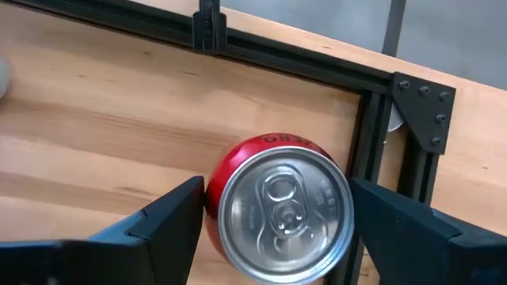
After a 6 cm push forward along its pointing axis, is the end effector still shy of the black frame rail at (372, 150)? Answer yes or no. yes
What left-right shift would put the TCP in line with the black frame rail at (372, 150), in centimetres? 8.9 cm to the right
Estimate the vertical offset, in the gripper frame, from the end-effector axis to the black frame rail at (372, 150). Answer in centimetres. 2.8 cm down
